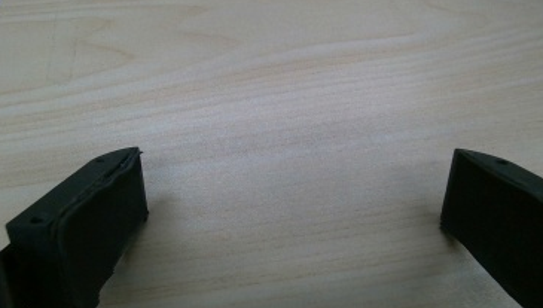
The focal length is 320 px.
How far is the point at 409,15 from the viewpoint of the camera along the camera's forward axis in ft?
0.45

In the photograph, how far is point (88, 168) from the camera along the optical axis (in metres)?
0.07

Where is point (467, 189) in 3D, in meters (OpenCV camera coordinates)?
(0.047, 0.008, 0.078)

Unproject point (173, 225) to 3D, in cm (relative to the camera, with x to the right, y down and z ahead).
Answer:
(-3.1, 2.2, 10.0)

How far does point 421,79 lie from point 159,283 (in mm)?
116

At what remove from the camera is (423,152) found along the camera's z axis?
112 mm

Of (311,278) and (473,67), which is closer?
(311,278)

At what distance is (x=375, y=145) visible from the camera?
0.370ft

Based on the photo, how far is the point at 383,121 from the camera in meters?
0.12

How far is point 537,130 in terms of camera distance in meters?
0.12

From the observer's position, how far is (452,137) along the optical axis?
115 millimetres

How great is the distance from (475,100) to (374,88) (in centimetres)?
3.8

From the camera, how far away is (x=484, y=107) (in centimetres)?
12.1

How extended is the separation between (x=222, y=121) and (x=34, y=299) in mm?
73

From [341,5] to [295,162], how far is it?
0.08m

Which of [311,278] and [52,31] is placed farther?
[52,31]

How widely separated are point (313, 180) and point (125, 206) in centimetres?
5.7

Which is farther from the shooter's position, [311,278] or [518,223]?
[311,278]

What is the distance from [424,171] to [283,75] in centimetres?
6.1

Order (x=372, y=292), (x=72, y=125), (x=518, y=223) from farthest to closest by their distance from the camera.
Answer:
(x=72, y=125)
(x=372, y=292)
(x=518, y=223)

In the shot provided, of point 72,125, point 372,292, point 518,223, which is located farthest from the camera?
point 72,125

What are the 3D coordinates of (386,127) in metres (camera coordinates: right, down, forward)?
(0.041, -0.010, 0.116)

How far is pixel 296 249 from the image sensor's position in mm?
98
